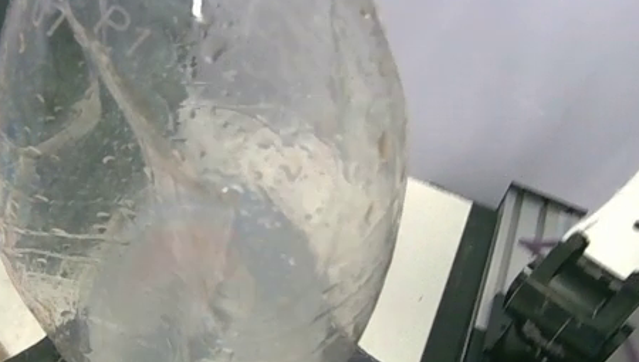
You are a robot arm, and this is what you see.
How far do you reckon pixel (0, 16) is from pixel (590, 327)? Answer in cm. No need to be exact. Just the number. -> 44
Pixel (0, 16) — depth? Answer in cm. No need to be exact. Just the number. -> 37
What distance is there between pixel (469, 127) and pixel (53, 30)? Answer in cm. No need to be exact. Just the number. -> 75
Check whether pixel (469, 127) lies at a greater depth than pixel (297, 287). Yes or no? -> yes
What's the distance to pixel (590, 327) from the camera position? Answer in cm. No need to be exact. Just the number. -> 44
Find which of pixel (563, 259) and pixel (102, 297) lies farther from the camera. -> pixel (563, 259)
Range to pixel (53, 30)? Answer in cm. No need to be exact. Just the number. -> 7
